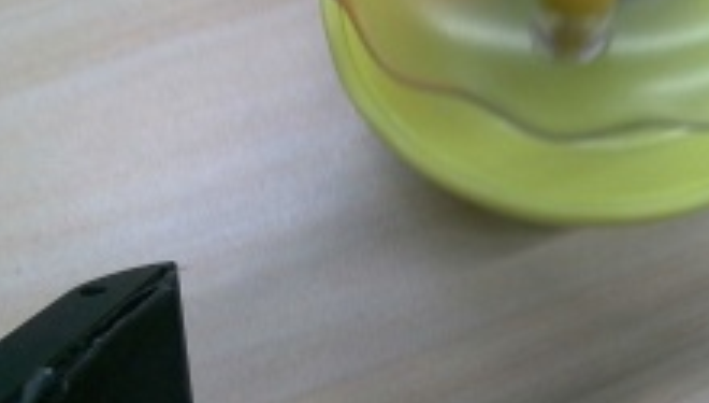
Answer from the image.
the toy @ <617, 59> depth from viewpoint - 8 cm
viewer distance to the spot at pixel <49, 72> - 17 cm
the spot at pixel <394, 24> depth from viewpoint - 9 cm
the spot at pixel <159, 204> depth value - 15 cm
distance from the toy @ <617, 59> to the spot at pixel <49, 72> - 13 cm
